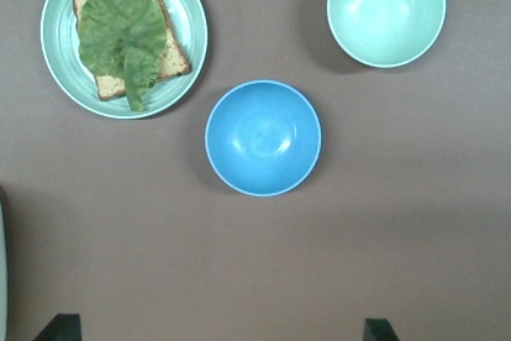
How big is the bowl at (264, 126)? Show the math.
Real size ≈ 13.5 cm
Opposite edges: (262, 80), (262, 195)
Size in pixels = 195 - 80 = 115 px
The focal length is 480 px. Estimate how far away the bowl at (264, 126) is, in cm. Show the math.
Distance = focal length * real size / size in pixels = 480 * 13.5 / 115 = 56.3 cm
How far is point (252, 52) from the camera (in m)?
0.599
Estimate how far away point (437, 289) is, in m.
0.637
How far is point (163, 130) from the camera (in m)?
0.610
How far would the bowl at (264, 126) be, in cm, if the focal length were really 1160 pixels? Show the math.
Distance = focal length * real size / size in pixels = 1160 * 13.5 / 115 = 136.2 cm
